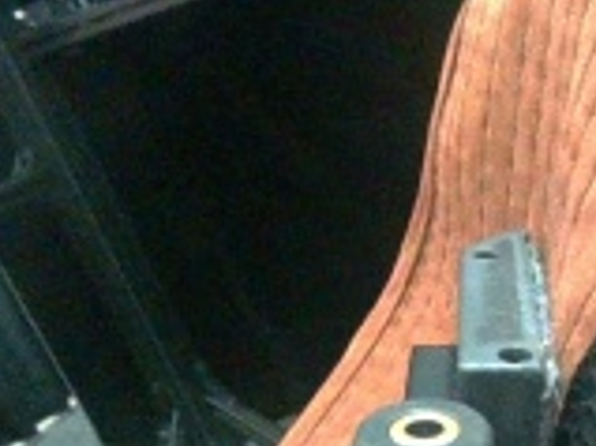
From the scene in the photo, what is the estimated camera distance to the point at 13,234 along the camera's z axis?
59.17 inches

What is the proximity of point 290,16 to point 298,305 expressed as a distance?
0.530m

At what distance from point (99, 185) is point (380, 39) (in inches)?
21.63

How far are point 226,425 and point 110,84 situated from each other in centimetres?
65.5

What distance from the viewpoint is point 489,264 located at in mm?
132

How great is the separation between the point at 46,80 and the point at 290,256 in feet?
1.602

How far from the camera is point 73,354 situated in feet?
5.096

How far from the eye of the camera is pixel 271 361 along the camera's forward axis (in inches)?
64.22

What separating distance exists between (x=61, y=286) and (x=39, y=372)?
1.139 meters

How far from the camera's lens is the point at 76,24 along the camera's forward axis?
140.8 cm

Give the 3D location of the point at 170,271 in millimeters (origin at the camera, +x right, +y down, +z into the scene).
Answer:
(-228, 94, 1607)

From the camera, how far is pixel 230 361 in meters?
1.657

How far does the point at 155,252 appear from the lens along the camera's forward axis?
1601mm

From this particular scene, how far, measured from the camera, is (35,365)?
2.571 m

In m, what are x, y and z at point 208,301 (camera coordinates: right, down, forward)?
(-0.162, 0.152, 1.614)

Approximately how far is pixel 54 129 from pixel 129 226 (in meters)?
0.205

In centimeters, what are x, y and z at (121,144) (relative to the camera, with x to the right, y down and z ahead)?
(-29.4, -13.4, 152.8)

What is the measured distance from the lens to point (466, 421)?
78 mm
